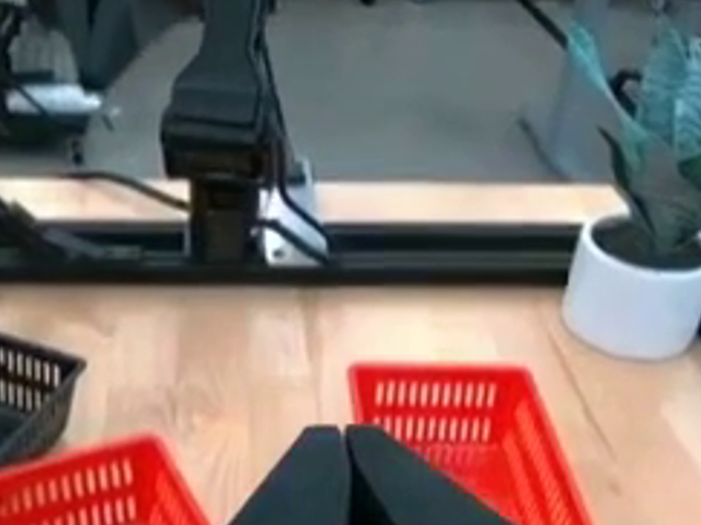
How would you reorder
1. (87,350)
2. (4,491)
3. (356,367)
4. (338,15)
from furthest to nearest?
(338,15) → (87,350) → (356,367) → (4,491)

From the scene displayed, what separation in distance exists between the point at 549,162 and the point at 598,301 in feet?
7.637

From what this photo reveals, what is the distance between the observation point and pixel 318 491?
0.084 m

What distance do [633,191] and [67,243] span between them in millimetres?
413

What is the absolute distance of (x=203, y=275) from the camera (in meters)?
0.726

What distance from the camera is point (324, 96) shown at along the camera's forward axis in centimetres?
331.9

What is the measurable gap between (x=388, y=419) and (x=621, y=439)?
155mm

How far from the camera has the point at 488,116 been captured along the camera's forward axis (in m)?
3.264

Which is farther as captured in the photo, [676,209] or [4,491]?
[676,209]

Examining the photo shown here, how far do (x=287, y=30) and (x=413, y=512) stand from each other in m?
3.981

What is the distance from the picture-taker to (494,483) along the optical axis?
1.861ft

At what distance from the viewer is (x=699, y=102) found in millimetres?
662

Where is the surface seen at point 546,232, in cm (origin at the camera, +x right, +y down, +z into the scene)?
(16.0, -2.4, 80.7)

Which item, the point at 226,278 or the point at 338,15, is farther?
the point at 338,15

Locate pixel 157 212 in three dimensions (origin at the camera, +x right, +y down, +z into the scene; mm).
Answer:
(-170, -43, 806)

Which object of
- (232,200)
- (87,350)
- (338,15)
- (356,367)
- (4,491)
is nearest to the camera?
(4,491)

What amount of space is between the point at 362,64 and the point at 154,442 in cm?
323.3

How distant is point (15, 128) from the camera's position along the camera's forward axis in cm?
265.4

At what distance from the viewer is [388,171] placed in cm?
282.7

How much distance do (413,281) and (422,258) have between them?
0.023 meters

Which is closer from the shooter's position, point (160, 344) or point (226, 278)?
point (160, 344)

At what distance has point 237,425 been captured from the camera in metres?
0.593

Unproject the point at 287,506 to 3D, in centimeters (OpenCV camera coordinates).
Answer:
(-0.6, 2.1, 8.0)
